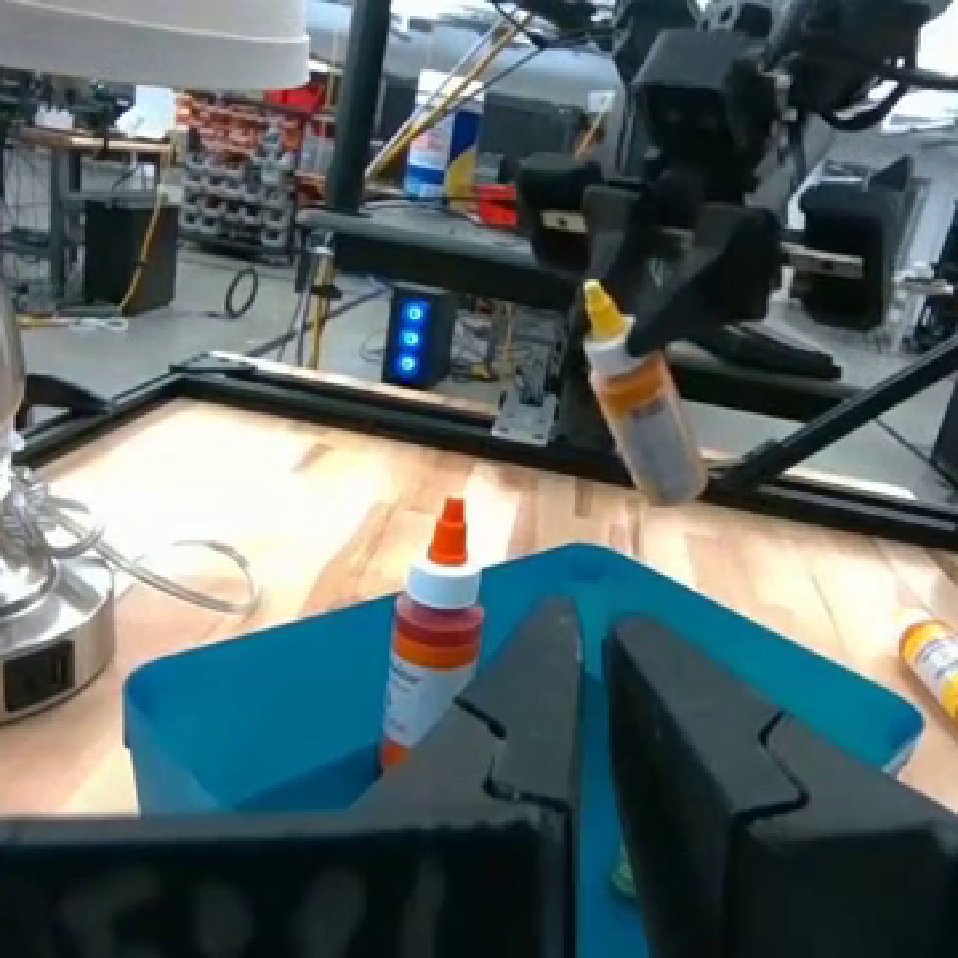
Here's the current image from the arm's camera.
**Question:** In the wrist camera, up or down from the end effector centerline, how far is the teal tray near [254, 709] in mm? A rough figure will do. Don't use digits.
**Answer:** Down by one hundred forty-one millimetres.

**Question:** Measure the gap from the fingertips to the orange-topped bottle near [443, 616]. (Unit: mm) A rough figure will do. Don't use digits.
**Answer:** Two hundred fifteen millimetres.

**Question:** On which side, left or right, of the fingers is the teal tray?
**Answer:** Left.

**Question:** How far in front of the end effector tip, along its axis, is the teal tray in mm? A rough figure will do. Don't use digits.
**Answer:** One hundred ninety millimetres.

